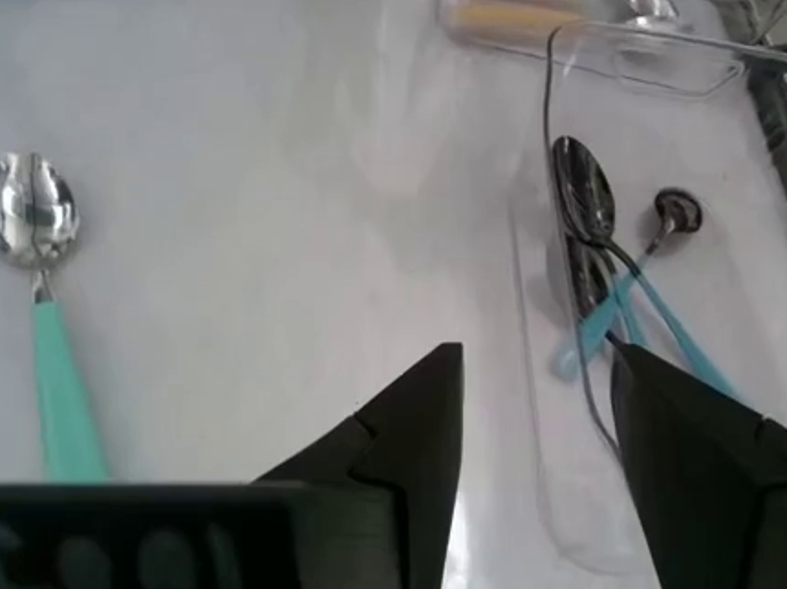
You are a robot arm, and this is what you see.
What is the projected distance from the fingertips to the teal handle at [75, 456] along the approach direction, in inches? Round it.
4 inches.
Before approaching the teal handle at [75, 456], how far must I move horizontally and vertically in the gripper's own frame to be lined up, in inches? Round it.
It's 7 inches to the left and 4 inches down.
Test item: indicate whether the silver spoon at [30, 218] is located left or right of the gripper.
Left.
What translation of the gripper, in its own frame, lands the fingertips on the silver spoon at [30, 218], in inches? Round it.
Left 9 inches; down 1 inch; forward 7 inches.
